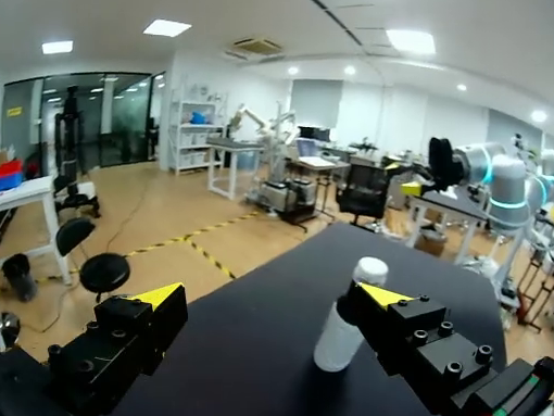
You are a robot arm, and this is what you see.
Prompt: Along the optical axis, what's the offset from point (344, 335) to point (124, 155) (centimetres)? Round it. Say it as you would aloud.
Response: three hundred twenty-five centimetres

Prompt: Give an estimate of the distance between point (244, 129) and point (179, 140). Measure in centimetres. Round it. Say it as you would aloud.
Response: one hundred twenty-seven centimetres

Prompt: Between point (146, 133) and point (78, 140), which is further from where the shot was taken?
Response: point (146, 133)

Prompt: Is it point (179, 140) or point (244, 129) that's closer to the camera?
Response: point (179, 140)

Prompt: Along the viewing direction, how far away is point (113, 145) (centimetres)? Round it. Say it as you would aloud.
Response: three hundred twenty-five centimetres

